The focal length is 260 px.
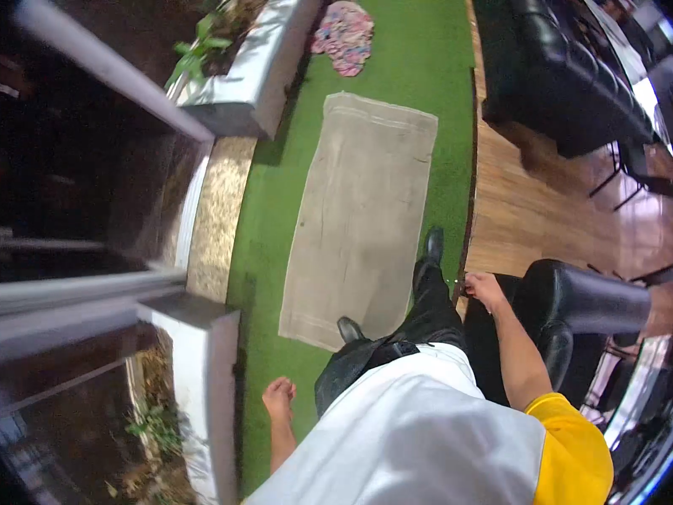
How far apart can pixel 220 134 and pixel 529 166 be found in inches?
73.82

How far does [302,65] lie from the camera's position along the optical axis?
4.186 ft

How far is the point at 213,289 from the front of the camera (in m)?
1.347

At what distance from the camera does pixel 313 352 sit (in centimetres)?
128.6

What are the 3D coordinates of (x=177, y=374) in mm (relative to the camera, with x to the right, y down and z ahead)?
(-713, 555, 914)

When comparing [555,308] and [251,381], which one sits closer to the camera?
[555,308]

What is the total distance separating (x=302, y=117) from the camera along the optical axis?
1.314 metres

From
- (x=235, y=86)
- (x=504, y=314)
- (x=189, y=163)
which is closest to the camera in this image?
(x=504, y=314)

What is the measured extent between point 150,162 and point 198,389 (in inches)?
58.84

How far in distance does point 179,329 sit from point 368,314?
0.899 metres

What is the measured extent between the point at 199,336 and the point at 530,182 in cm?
194.4

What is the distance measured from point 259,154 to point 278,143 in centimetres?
12.0

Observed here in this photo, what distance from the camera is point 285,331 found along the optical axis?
1324 mm

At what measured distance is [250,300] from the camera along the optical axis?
1.358 m

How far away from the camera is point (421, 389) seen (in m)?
0.332

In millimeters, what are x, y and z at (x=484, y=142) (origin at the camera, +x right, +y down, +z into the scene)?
(867, -640, 1244)

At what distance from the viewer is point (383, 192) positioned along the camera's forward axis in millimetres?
1315

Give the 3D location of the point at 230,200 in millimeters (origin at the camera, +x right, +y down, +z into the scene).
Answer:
(-583, -285, 1329)

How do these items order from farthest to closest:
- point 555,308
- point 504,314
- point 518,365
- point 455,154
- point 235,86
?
point 455,154 > point 235,86 > point 555,308 > point 504,314 > point 518,365

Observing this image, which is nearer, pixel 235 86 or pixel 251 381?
pixel 235 86

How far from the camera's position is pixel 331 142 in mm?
1316

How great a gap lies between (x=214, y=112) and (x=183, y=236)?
737 mm

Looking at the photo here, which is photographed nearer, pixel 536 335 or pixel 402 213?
pixel 536 335
